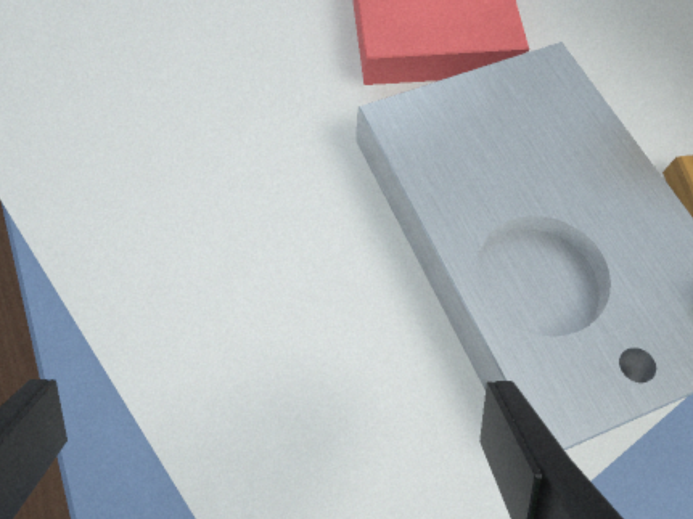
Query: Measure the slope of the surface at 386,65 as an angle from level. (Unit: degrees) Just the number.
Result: 88
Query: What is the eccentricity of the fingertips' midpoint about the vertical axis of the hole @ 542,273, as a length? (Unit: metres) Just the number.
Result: 0.079
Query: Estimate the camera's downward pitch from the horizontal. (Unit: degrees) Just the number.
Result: 62
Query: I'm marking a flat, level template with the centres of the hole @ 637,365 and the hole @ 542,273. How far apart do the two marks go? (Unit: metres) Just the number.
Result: 0.032
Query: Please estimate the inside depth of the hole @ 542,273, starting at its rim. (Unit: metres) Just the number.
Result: 0.007
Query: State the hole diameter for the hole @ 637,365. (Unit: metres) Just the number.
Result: 0.009
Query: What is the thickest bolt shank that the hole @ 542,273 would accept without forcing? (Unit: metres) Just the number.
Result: 0.035
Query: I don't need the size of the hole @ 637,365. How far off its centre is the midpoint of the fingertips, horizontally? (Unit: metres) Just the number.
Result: 0.088
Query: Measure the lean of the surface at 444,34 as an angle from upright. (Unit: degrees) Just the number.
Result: 90
